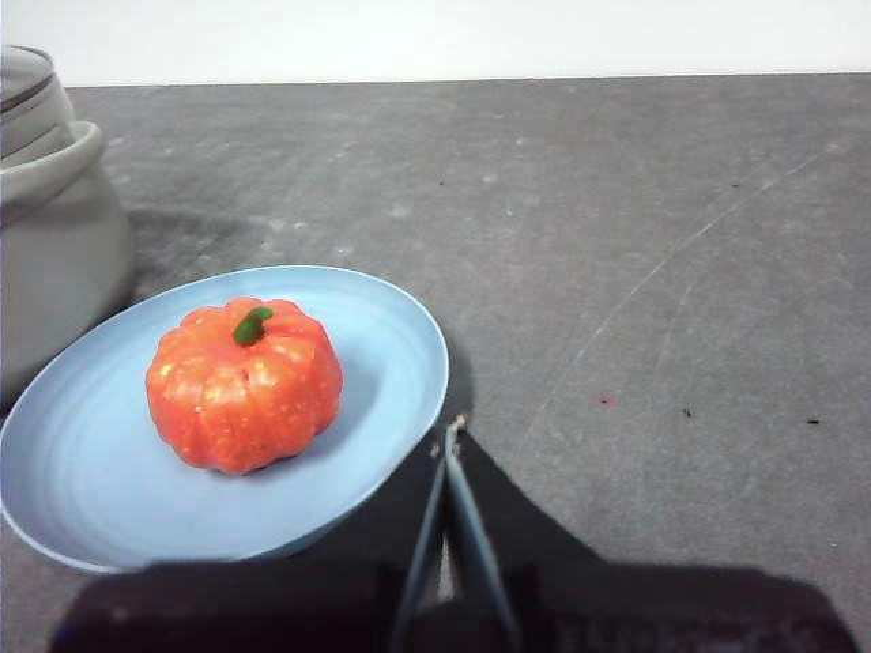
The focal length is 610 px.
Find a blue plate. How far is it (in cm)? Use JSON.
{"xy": [82, 461], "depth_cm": 27.9}
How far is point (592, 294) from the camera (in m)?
0.36
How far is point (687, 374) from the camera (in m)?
0.30
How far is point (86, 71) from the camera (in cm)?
82.2
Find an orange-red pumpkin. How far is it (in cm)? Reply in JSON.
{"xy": [244, 384], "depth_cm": 24.1}
